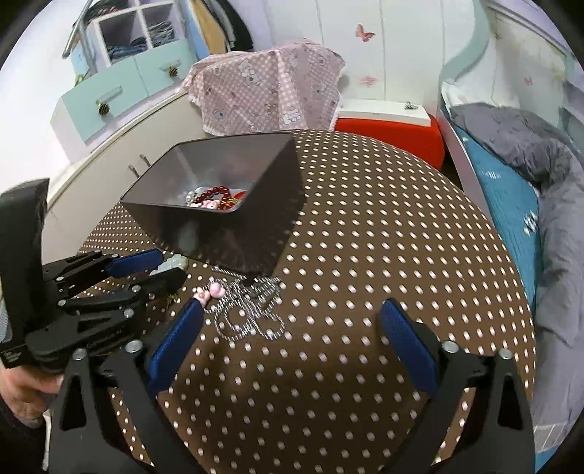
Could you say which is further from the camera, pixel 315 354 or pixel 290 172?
pixel 290 172

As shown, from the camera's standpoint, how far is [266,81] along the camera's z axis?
739mm

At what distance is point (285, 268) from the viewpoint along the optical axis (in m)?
0.164

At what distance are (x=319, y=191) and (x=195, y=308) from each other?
155mm

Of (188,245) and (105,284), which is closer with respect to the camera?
(188,245)

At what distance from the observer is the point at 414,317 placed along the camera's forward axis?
120 millimetres

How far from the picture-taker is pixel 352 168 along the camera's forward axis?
22.3cm

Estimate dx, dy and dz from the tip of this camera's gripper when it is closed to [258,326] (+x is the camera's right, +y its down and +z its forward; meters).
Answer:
(-0.022, 0.021, 0.008)

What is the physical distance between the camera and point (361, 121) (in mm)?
1101

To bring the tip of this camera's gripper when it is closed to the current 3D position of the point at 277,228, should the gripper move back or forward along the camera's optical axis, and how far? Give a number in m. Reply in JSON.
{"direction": "forward", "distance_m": 0.029}

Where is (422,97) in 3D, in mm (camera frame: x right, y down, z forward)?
(866, -923, 1078)

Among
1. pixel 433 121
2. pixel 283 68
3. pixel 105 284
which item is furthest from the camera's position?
pixel 433 121

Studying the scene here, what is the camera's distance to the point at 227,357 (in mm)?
126

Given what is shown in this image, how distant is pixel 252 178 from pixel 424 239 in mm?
166

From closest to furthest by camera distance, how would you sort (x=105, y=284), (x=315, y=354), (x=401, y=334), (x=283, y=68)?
1. (x=401, y=334)
2. (x=315, y=354)
3. (x=105, y=284)
4. (x=283, y=68)

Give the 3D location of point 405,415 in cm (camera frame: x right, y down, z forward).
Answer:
(6.3, 9.8, 8.2)

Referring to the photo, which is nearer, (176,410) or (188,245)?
(176,410)

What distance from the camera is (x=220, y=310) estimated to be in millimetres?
149

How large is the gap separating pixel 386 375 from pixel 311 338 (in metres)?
0.052

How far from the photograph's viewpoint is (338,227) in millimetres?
178

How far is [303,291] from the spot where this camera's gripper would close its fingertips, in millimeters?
21

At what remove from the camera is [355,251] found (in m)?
0.161

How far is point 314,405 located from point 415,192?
0.629 ft

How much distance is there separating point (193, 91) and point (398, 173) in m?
1.026

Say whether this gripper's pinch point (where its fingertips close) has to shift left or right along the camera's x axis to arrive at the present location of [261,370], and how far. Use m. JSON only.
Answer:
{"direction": "left", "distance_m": 0.019}

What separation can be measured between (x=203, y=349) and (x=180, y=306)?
0.043 metres

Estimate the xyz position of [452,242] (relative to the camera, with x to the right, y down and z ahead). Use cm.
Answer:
(12.9, 0.4, 14.7)
